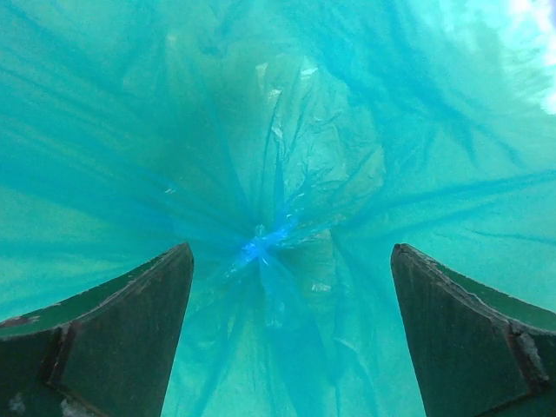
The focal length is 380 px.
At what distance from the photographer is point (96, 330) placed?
0.080m

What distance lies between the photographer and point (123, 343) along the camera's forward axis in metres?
0.092

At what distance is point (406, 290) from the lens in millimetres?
131

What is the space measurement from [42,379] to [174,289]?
6.4 cm

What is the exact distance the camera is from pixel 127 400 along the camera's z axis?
0.306 feet

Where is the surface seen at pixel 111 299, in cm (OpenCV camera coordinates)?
(-3.9, 2.2, 9.0)

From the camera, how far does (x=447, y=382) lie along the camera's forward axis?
94mm

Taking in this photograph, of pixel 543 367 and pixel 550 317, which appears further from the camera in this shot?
pixel 550 317

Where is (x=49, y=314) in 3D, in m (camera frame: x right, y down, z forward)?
(-0.049, 0.023, 0.083)

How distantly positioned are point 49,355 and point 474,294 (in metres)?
0.090

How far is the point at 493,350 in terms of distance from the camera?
0.072m

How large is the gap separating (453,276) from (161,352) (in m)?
0.090

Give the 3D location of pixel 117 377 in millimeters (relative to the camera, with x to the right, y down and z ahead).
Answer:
(-37, 39, 89)

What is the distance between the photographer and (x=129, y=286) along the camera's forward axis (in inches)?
3.92

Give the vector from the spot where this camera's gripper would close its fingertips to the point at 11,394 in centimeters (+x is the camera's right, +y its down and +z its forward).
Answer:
(-4.6, 1.1, -9.0)

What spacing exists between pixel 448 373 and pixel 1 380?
3.68 inches

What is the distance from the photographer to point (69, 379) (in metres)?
0.070

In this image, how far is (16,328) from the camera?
0.070m

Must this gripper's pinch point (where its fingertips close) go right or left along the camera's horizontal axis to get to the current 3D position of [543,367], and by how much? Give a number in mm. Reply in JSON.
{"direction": "right", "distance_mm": 37}

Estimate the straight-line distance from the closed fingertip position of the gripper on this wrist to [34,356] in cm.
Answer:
9.9

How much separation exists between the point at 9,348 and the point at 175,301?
0.073 meters
